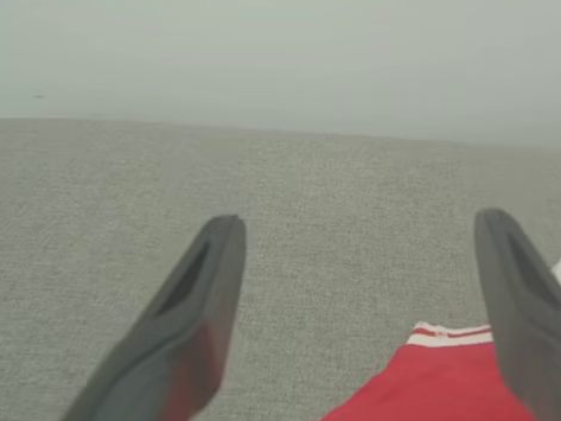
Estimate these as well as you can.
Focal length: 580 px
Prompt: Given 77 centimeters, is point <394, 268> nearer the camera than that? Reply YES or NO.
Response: YES

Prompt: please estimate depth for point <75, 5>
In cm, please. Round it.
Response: 64 centimeters

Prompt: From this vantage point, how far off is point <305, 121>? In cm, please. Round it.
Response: 67 centimeters

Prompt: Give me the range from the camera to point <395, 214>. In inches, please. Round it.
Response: 14 inches

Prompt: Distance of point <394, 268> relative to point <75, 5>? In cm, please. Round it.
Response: 49 centimeters

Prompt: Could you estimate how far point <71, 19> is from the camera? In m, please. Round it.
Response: 0.65 meters

